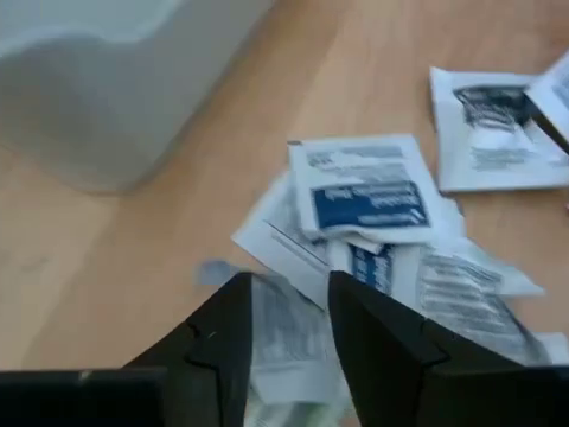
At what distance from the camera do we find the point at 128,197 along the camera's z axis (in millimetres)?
142

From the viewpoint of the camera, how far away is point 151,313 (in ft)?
0.420

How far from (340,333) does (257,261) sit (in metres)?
0.047

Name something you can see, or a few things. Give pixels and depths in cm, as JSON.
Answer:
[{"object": "white packet", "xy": [287, 338], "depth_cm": 12.6}, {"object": "blue-printed packet", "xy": [362, 196], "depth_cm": 13.6}]

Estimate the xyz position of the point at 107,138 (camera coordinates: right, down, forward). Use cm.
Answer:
(-5.2, -2.2, 10.8)

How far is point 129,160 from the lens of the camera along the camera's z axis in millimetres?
126

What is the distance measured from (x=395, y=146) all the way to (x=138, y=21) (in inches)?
4.86

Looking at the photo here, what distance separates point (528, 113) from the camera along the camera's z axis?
5.84 inches

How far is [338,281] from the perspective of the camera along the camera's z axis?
10.0cm

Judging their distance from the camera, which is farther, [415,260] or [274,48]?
[274,48]

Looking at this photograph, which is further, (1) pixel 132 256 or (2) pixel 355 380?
(1) pixel 132 256

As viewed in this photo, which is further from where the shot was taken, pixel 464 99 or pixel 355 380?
pixel 464 99

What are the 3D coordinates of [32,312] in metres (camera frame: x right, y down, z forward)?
(-0.088, 0.035, 0.126)

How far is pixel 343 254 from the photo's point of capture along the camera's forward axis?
129 mm

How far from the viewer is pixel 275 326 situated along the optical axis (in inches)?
5.01

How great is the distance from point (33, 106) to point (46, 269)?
0.241ft

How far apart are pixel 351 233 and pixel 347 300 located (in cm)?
4.3

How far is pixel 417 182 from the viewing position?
140 millimetres
